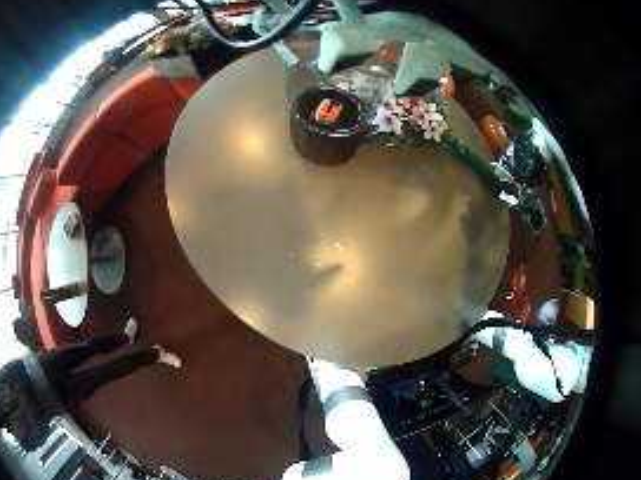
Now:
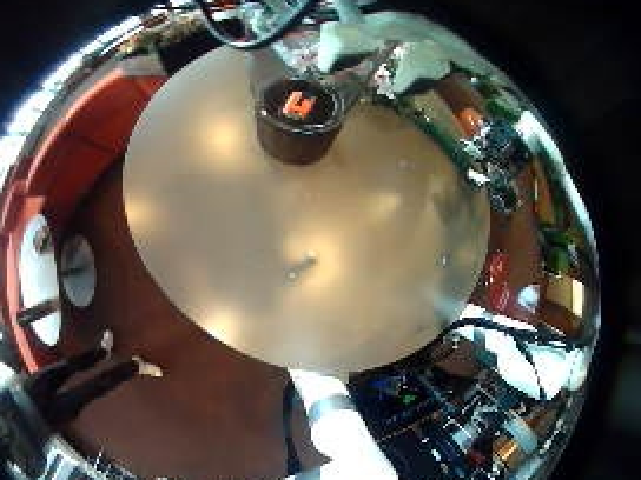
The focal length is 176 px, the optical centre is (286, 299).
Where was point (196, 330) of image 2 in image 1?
[220, 324]
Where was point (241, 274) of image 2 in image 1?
[273, 265]
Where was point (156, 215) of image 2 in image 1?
[195, 209]
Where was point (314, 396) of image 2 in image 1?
[331, 387]
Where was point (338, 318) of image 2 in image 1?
[361, 313]
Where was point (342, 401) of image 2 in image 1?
[359, 391]
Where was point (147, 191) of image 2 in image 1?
[186, 186]
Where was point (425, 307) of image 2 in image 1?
[447, 306]
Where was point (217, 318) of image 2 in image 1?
[247, 306]
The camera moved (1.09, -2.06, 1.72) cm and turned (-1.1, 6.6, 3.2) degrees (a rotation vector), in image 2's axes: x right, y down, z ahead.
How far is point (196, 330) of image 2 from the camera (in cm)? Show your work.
Match in image 1: (220, 324)
Lens distortion: too large to triangulate
Depth: about 103.2 cm
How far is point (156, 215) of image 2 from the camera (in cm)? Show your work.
Match in image 1: (195, 209)
Lens distortion: too large to triangulate
Depth: about 22.9 cm
